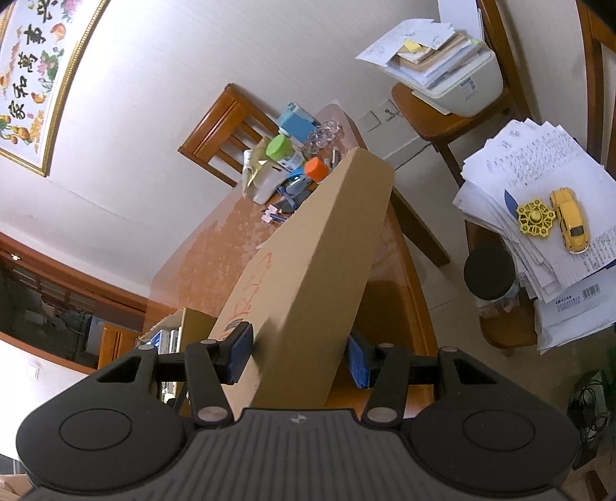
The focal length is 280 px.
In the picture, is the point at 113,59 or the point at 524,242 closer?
the point at 524,242

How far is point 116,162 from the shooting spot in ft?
3.986

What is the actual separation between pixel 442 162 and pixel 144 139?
142.7cm

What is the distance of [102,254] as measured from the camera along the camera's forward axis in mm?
1865

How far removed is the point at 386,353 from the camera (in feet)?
0.299

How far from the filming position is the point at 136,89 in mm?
916

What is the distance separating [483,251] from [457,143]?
99.8 cm

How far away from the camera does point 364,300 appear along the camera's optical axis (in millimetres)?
321

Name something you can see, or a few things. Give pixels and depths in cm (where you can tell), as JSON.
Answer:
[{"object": "yellow toy car", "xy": [572, 226]}, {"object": "gold ornament", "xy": [535, 218], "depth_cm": 35.0}, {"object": "printer", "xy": [462, 89], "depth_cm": 56.9}]

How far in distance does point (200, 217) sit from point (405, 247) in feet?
4.778

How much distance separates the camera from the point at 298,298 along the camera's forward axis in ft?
0.376

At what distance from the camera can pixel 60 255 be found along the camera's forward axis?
1787mm

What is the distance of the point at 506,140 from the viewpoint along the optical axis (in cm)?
43.8

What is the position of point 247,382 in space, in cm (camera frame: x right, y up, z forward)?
(-2.2, -5.1, 11.8)

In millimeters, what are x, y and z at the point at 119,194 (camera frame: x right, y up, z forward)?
(-1029, 410, 1392)

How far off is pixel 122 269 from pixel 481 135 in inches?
102.07

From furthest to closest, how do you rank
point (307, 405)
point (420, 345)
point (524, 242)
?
point (524, 242) > point (420, 345) > point (307, 405)

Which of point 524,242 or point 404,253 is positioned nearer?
point 404,253
